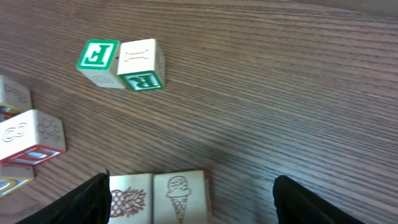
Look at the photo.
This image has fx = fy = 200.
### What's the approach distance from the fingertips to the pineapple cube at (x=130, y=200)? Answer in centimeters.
Approximately 1.3cm.

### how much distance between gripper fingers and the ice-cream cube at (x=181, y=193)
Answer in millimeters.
Approximately 25mm.

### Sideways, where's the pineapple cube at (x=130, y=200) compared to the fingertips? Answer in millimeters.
39mm left.

